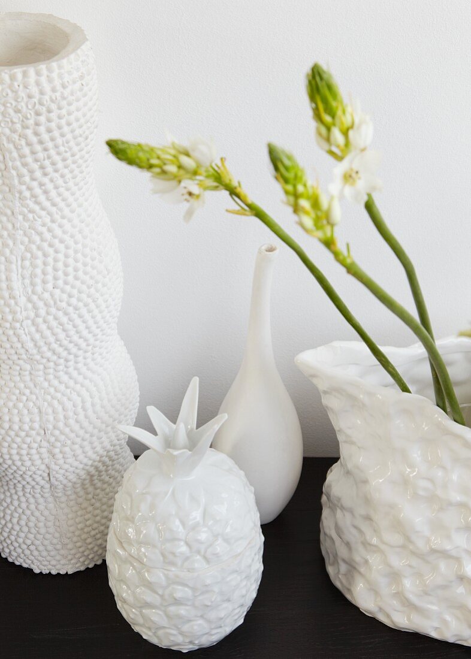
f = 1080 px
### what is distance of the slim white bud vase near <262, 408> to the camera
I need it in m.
0.755 m

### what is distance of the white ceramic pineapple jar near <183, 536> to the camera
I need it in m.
0.661 m

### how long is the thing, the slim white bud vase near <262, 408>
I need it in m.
0.192 m

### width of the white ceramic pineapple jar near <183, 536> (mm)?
96 mm

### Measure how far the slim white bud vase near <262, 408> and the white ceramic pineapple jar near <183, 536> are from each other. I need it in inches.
5.1 in

